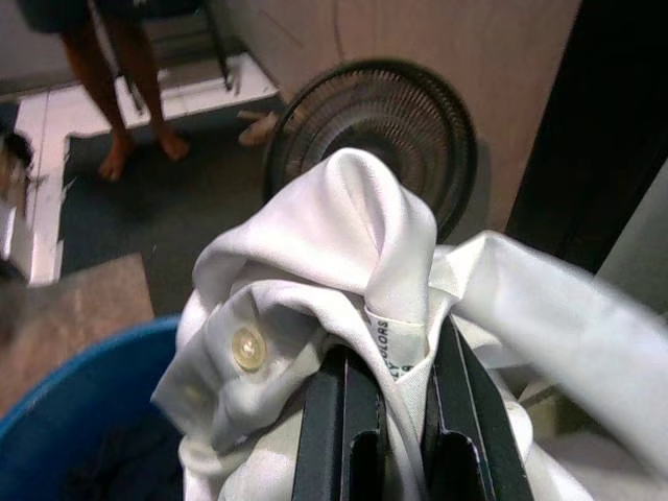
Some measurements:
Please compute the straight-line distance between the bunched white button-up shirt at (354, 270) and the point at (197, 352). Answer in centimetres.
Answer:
6.7 centimetres
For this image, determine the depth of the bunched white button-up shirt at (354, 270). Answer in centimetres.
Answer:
8.9 centimetres
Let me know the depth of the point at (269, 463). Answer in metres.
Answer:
0.094 metres
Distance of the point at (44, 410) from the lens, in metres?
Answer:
0.371 metres
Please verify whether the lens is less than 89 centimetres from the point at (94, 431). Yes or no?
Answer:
yes
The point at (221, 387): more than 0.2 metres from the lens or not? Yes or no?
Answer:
no
